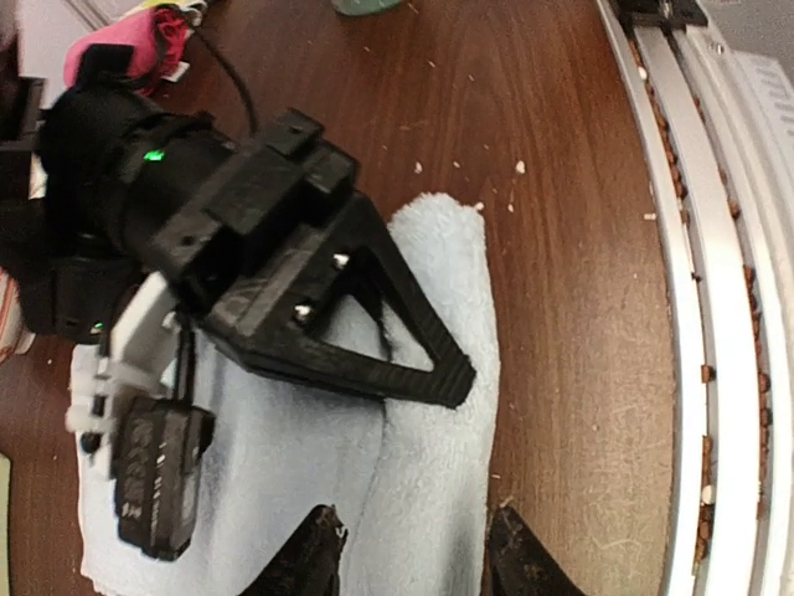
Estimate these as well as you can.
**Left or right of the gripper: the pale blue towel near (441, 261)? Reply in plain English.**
Right!

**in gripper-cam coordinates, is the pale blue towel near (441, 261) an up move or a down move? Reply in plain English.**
It has to go up to point at the pale blue towel near (441, 261).

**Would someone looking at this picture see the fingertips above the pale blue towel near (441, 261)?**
No.

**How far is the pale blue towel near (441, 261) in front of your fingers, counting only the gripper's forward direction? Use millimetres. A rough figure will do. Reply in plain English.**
I'd say 93 millimeters.

